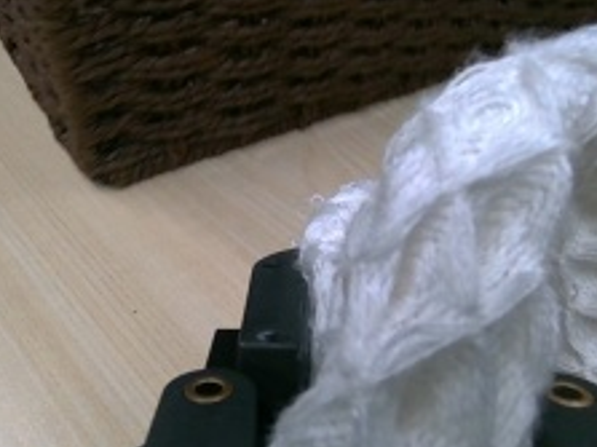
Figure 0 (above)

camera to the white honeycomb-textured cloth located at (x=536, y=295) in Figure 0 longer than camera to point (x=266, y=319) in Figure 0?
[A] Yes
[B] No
B

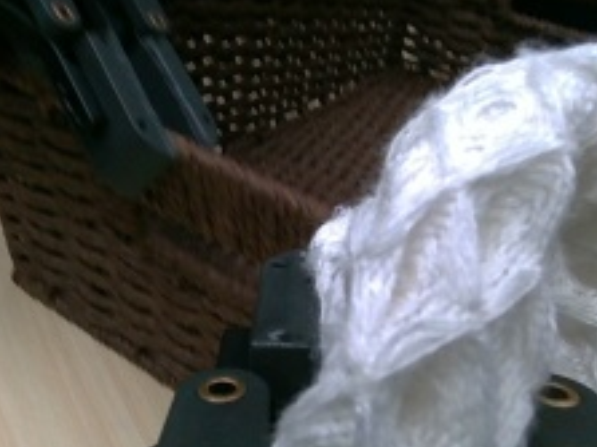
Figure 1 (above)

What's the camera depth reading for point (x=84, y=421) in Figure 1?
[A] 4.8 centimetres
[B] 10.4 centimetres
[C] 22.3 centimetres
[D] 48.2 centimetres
C

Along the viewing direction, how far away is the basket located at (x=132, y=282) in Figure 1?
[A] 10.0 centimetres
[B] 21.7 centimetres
B

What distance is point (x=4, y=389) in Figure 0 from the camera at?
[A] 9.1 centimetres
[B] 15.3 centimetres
B

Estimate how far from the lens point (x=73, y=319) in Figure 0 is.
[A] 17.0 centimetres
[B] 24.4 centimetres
A

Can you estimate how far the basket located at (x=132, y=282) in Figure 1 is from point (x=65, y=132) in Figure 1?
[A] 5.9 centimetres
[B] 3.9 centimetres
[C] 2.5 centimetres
A

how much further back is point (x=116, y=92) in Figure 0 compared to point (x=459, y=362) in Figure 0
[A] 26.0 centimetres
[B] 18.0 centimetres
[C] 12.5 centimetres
C

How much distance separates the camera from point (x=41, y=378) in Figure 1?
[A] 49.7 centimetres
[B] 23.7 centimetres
B

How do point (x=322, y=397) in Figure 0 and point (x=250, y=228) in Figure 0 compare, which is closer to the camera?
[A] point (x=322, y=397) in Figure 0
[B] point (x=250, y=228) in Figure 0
A

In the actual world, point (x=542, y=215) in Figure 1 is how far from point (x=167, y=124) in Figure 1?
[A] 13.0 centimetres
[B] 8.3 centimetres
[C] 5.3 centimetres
A

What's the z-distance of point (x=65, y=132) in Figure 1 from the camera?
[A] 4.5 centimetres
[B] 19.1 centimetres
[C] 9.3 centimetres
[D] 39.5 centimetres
B

